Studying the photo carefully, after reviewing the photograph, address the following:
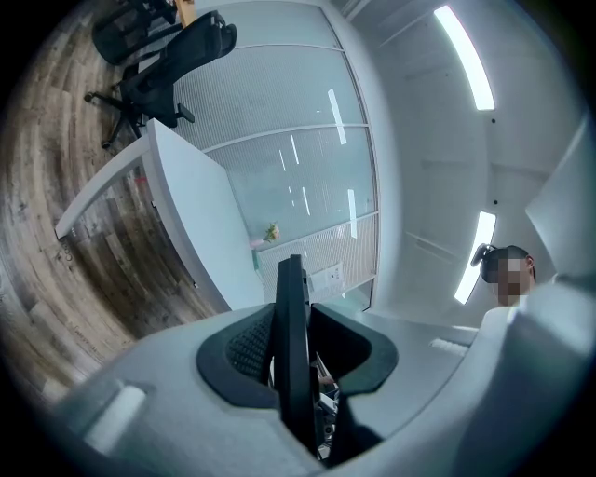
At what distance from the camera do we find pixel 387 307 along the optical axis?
2.78 m

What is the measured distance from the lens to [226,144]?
3.376ft

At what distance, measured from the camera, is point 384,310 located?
2786mm

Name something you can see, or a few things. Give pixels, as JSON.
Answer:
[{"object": "keyboard", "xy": [292, 345]}]

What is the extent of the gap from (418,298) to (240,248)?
3222mm

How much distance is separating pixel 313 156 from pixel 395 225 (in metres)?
1.63

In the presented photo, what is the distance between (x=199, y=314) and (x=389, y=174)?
2.83 meters

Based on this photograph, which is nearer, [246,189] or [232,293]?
[232,293]

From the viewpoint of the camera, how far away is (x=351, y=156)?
1.41 metres

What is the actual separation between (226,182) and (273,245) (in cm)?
76.9

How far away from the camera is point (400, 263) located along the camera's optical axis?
2.33 metres

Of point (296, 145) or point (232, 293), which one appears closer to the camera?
point (232, 293)

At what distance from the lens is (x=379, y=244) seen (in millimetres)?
1962

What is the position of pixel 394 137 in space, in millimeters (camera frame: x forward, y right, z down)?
(1471, 1291, -1381)

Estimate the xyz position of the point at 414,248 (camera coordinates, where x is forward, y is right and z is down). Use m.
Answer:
(2.060, 2.005, 0.189)

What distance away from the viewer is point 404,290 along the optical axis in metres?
2.43

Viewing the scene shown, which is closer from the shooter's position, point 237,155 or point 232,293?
point 232,293

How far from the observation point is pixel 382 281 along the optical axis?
2.33m
